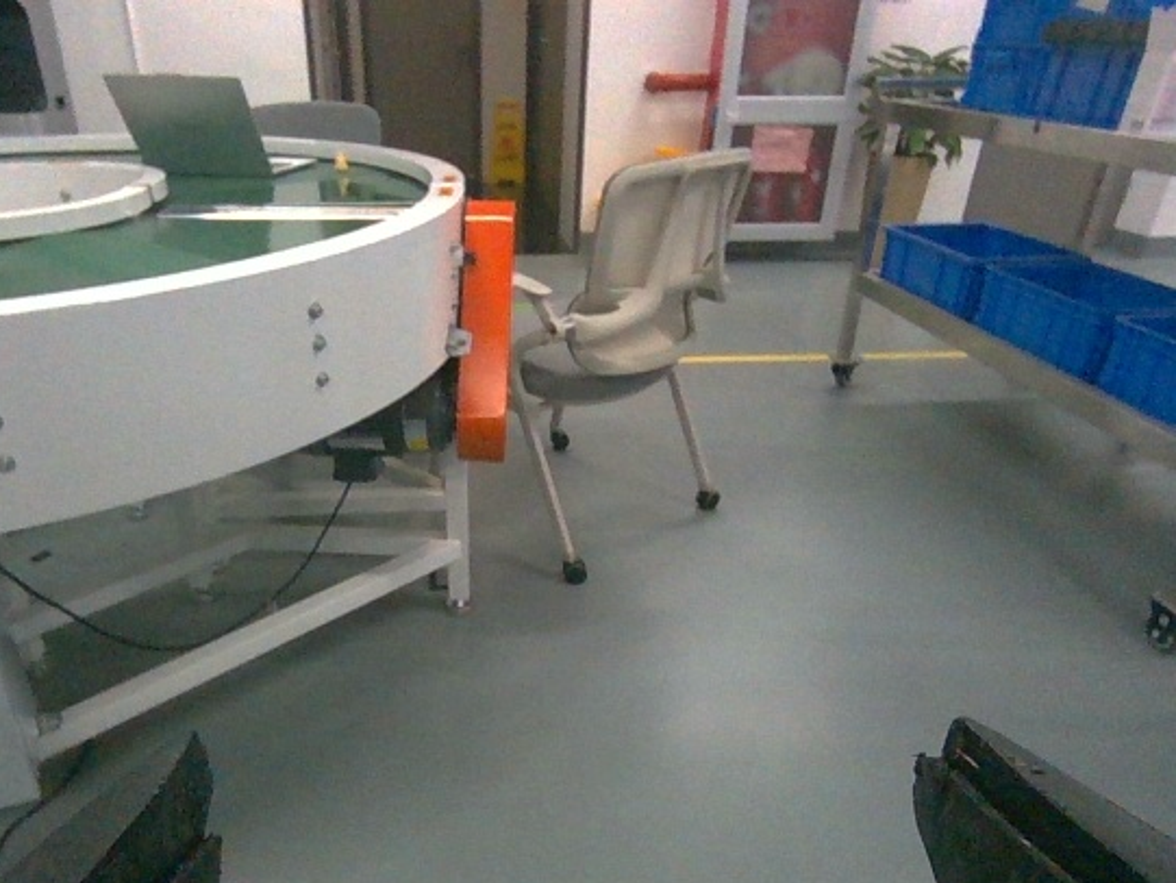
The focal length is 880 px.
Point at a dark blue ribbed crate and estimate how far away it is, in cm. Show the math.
Location: (1140, 368)
Edges: (1136, 318), (1136, 407)
Size in the image = 407 - 318 = 89 px
True size ≈ 18.5 cm
Distance from the camera = focal length × true size / size in the image = 880 × 18.5 / 89 = 182.9 cm
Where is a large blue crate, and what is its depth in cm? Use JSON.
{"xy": [1057, 309], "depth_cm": 203.4}
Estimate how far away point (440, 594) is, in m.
1.918
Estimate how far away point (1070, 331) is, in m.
2.002
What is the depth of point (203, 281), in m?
0.964
